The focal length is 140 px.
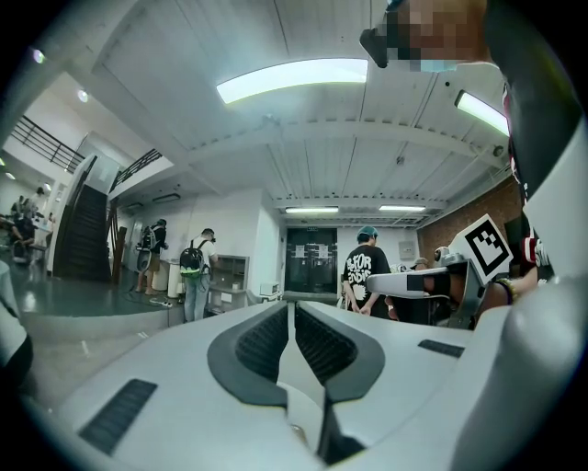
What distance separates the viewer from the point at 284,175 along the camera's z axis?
2832 mm

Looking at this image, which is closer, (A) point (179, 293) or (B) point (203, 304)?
(B) point (203, 304)

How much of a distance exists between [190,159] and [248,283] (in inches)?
100.25

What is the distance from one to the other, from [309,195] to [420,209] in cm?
312.8

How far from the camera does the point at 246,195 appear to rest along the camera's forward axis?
3.162 m

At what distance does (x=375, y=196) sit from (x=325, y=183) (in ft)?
5.012

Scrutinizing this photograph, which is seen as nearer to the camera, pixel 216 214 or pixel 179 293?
pixel 179 293

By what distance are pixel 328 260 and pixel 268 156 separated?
414.3cm

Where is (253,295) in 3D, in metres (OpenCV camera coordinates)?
(-0.665, 1.043, 2.210)

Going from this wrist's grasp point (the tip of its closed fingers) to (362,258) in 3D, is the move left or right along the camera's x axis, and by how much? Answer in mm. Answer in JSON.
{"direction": "right", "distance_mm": 666}

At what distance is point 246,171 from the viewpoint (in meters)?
2.699

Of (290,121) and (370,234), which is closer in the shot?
(370,234)

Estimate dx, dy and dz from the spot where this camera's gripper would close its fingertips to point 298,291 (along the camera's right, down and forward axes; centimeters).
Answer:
(21.1, 211.9, 499.1)

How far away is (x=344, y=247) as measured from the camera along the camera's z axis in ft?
16.620

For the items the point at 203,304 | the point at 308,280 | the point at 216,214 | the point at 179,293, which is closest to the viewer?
the point at 203,304

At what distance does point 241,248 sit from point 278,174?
1.752m

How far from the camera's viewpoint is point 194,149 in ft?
6.451

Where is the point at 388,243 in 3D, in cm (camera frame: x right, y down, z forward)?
(375.5, 35.5, 485.0)

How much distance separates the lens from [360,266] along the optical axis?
48.86 inches

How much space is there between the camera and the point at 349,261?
4.548 feet

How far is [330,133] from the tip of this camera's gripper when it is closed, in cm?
207.9

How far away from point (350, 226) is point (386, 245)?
63.57 inches

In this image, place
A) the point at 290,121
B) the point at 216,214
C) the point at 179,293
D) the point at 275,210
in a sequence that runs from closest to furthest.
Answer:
the point at 290,121 < the point at 179,293 < the point at 216,214 < the point at 275,210

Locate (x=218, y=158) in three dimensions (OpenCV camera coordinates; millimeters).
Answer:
(-1406, -1436, 2281)

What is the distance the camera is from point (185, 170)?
2.162 metres

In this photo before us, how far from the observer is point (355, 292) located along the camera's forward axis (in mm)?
1240

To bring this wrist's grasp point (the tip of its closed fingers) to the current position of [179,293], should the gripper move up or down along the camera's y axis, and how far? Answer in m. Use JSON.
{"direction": "down", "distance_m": 1.143}
